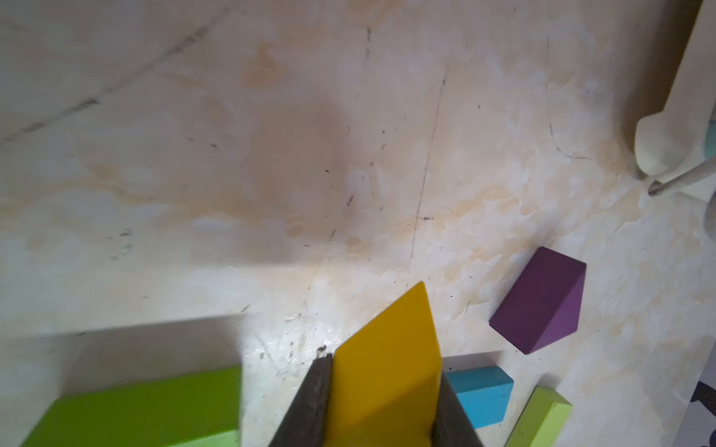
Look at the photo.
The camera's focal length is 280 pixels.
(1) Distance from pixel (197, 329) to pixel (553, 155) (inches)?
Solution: approximately 7.7 inches
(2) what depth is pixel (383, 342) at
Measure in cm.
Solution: approximately 8.6 centimeters
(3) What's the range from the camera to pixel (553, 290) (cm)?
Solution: approximately 15.9 centimeters
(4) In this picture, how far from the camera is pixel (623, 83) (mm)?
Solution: approximately 161 millimeters
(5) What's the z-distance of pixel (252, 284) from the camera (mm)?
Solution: approximately 117 millimeters
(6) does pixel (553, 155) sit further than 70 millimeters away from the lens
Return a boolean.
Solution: true
